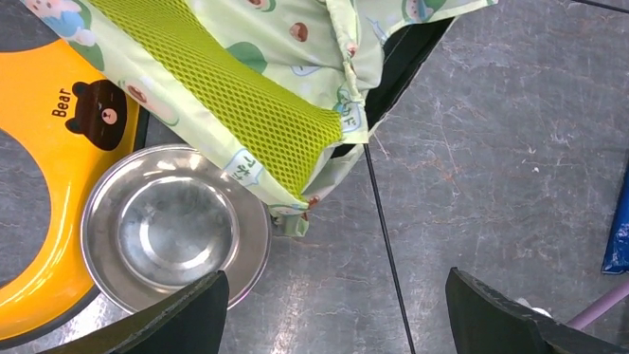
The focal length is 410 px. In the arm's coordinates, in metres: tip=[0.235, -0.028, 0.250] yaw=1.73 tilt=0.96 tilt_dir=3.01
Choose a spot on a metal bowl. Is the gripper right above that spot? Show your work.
Metal bowl: pixel (174, 223)
Going straight down, the gripper lands at: (241, 255)
Offset right in the picture: about -0.054 m
Offset up in the picture: about 0.028 m
Picture right, in the arm's axes = (cos(yaw), sin(yaw)) = (cos(1.73), sin(1.73)) = (-0.159, 0.987)
Picture up, in the arm's axes = (-sin(yaw), cos(yaw)) = (-0.987, -0.159)
Move = offset right * picture right + offset up * picture up = -0.054 * (-0.159, 0.987) + 0.028 * (-0.987, -0.159) = (-0.019, -0.058) m
Goal = tip + move = (0.235, -0.028) + (-0.019, -0.058) = (0.216, -0.086) m
Distance to move = sqrt((-0.019)^2 + (-0.058)^2) = 0.061 m
Lined up (within 0.02 m)? 0.061 >= 0.02, so no
